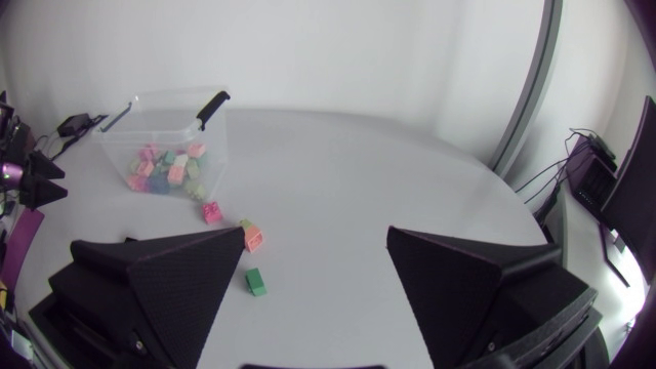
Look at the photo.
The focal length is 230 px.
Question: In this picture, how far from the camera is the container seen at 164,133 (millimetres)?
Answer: approx. 291 mm

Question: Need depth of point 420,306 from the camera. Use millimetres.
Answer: approx. 70 mm

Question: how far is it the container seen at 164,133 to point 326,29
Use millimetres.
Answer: approx. 505 mm

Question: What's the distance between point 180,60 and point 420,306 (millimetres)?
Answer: approx. 847 mm

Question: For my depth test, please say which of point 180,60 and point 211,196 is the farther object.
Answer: point 180,60

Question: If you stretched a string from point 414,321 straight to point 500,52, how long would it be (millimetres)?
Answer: approx. 828 mm

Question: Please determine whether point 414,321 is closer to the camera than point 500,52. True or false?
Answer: true

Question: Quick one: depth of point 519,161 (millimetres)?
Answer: approx. 824 mm

